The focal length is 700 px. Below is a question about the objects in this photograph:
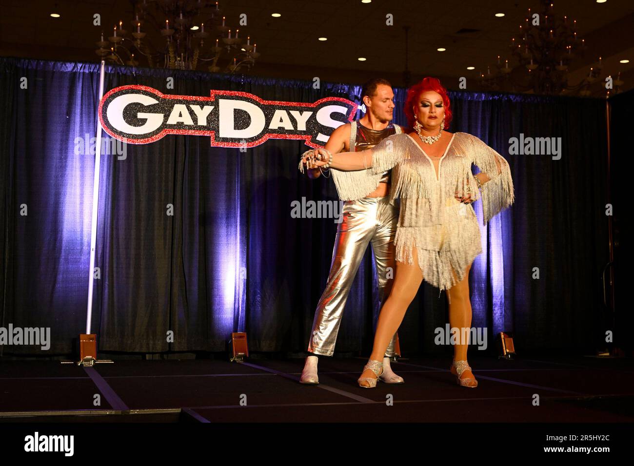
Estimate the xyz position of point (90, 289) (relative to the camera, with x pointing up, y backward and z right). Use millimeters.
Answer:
(-396, -4898, -1581)

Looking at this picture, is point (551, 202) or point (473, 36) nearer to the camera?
point (551, 202)

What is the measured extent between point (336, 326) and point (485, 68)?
28.9ft

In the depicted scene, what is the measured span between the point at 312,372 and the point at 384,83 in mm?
1575

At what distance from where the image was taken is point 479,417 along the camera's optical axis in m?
2.68

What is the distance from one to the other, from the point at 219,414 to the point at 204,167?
282cm

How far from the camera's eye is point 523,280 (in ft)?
18.5

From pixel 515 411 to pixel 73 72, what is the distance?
3826 mm

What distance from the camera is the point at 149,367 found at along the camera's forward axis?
4.51 m

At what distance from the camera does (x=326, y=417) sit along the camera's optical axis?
8.66ft

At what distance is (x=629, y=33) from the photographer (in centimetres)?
943

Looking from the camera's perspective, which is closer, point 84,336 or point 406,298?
point 406,298

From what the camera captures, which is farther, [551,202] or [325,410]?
[551,202]

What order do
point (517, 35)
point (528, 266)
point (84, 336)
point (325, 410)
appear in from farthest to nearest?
point (517, 35) > point (528, 266) > point (84, 336) > point (325, 410)

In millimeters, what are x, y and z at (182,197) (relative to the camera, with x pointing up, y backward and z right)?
(262, -5125, -981)

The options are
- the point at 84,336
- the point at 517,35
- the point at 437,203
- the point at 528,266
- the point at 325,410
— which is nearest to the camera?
the point at 325,410

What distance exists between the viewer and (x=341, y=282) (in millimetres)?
3689

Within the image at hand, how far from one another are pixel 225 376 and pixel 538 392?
172 centimetres

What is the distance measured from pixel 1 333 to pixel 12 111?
1.53 m

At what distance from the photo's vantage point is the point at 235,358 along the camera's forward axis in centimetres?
492

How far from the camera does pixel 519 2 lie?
8.52 meters

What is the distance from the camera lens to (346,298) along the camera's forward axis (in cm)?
371

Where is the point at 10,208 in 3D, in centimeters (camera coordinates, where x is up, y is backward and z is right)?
(17, -481, -210)
